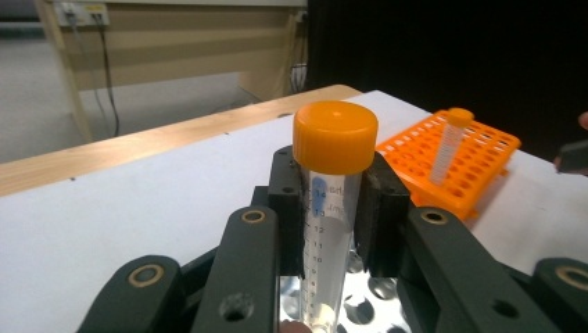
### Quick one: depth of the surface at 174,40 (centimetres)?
149.3 centimetres

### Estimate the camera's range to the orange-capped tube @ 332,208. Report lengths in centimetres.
8.8 centimetres

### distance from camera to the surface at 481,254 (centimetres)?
6.1 centimetres

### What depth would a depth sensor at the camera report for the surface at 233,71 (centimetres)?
178.7 centimetres

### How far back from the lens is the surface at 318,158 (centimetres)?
8.1 centimetres

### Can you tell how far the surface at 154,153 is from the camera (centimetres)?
42.6 centimetres

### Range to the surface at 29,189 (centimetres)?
34.2 centimetres

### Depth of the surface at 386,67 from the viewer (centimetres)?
135.0 centimetres

